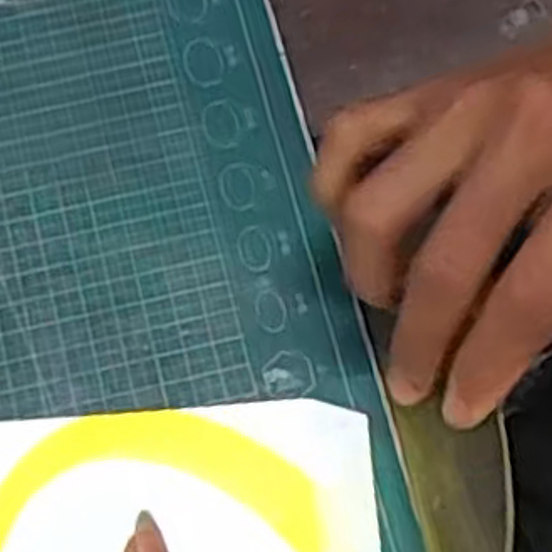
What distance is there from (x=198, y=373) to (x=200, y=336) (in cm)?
1.3

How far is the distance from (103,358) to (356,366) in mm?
87

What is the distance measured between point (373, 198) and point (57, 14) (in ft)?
0.541

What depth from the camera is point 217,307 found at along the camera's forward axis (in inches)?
13.67

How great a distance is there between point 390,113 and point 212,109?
0.092 metres

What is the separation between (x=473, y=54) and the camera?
1245mm

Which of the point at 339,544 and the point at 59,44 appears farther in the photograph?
the point at 59,44

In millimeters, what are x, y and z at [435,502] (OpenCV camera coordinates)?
(48, 69, 307)

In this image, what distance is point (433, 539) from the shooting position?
1.003ft

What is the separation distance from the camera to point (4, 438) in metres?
0.324

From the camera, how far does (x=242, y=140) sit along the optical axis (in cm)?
36.8

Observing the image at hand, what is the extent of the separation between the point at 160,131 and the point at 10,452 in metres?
0.128

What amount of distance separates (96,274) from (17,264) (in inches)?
1.12

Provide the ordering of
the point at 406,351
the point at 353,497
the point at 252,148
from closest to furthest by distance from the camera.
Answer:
1. the point at 406,351
2. the point at 353,497
3. the point at 252,148

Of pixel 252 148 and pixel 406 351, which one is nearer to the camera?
pixel 406 351

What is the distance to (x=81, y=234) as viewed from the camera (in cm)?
35.3

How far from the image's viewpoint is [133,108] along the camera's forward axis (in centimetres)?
37.1

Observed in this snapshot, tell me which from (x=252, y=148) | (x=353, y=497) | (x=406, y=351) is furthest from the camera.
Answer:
(x=252, y=148)

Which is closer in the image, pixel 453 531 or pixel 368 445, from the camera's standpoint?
pixel 453 531

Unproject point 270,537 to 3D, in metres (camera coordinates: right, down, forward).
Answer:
(-0.002, 0.086, 0.325)

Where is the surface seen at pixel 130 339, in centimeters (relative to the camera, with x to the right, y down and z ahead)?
(-5.0, 2.2, 34.2)

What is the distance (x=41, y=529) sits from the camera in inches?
12.57

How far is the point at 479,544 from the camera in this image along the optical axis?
11.59 inches
